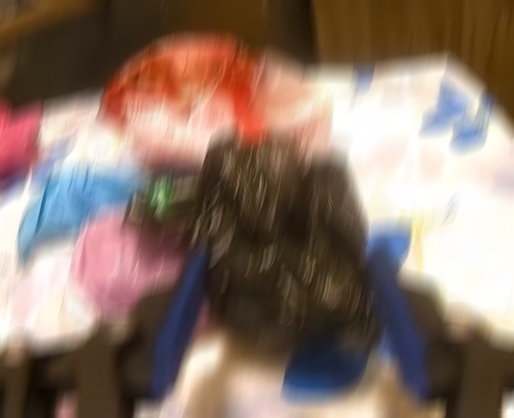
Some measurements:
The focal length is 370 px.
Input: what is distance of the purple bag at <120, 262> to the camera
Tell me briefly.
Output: The purple bag at <120, 262> is at a depth of 0.147m.
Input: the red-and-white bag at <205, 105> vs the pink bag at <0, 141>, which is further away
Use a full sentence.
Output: As for the red-and-white bag at <205, 105> and the pink bag at <0, 141>, the farther away is the pink bag.
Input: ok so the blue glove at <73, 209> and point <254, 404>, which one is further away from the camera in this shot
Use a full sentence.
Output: Ranking the blue glove at <73, 209> and point <254, 404> by depth, the farther comes out as the blue glove at <73, 209>.
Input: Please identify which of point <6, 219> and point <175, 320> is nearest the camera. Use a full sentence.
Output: In the comparison between point <6, 219> and point <175, 320>, the closer to the camera is point <175, 320>.
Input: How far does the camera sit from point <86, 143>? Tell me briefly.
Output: The distance between the lens and point <86, 143> is 0.347m.
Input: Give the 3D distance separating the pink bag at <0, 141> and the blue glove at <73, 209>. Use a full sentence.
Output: distance from the pink bag at <0, 141> to the blue glove at <73, 209> is roughly 0.157m
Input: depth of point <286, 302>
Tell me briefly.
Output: The camera depth at point <286, 302> is 0.114m.
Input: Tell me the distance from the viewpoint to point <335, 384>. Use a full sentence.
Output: From where the picture was taken, point <335, 384> is about 0.130m away.
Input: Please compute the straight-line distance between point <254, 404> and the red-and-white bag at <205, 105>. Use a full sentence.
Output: The distance separating point <254, 404> and the red-and-white bag at <205, 105> is roughly 0.166m.
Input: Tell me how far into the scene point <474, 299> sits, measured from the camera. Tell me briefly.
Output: The distance from the camera to point <474, 299> is 0.145m.
